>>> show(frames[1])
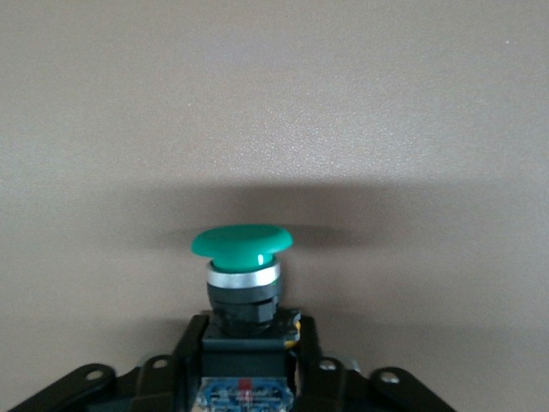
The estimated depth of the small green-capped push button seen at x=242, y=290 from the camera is 13 cm.
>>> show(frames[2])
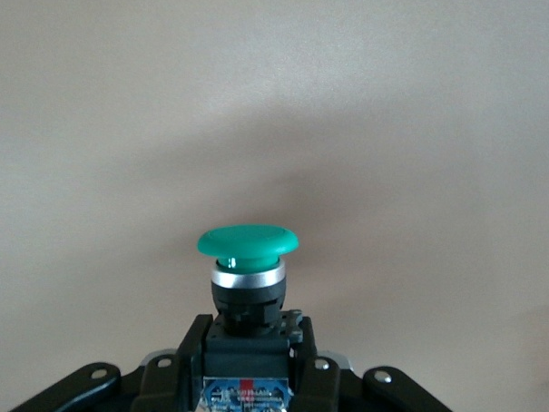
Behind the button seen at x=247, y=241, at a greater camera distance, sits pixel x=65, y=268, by 19 cm.
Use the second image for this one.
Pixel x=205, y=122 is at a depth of 28 cm.
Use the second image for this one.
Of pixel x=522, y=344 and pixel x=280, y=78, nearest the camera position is pixel x=280, y=78.
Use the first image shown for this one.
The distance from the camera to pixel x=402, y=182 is 15 cm.
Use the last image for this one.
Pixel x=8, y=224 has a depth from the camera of 31 cm.
